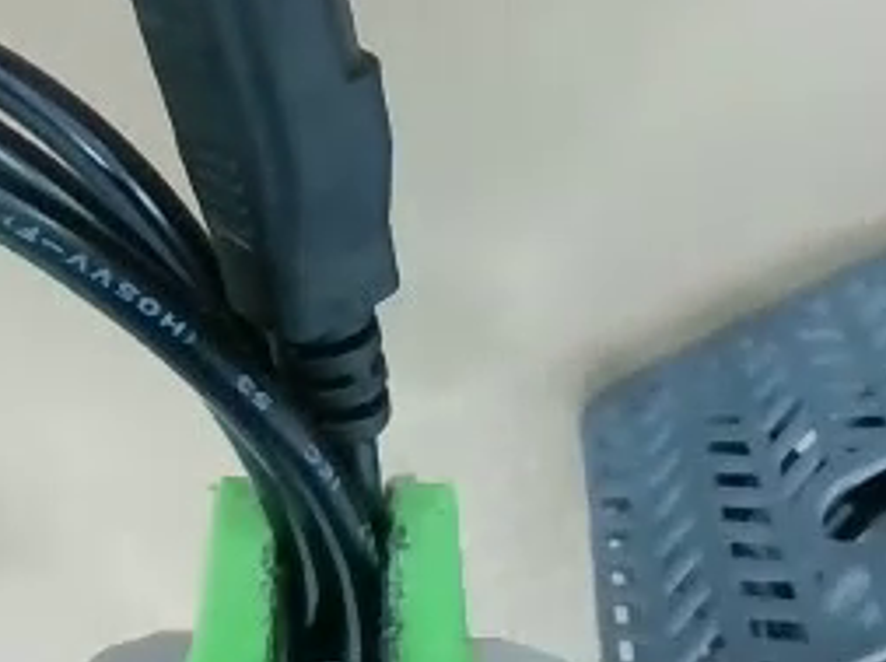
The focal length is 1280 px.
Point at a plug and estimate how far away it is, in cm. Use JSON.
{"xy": [253, 113], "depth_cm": 10.9}
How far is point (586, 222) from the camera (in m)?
0.327
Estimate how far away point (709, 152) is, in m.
0.319
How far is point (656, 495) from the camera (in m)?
0.313
